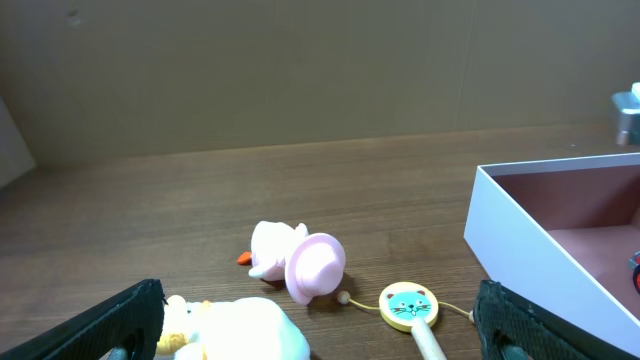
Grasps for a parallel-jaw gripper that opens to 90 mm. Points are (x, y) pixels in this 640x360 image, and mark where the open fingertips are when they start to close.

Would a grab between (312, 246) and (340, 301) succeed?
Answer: Yes

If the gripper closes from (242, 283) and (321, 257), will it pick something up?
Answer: No

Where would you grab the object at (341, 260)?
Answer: [[275, 277], [354, 258]]

